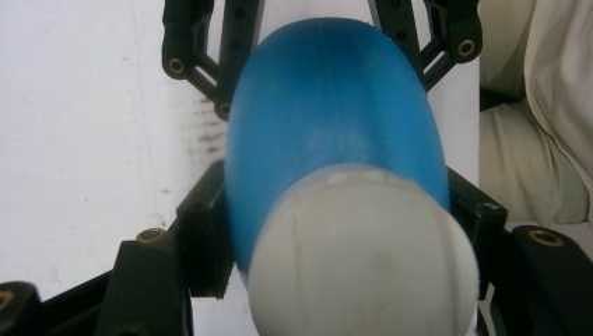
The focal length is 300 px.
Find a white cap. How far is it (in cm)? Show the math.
Pixel: (362, 269)
Opposite edges: (255, 250), (472, 250)
Size in pixels = 472 - 255 = 217 px
True size: about 4.2 cm
Distance = focal length * true size / size in pixels = 300 * 4.2 / 217 = 5.8 cm
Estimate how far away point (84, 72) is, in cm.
27.5
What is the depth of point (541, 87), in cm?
35.4
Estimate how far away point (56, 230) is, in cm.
29.4
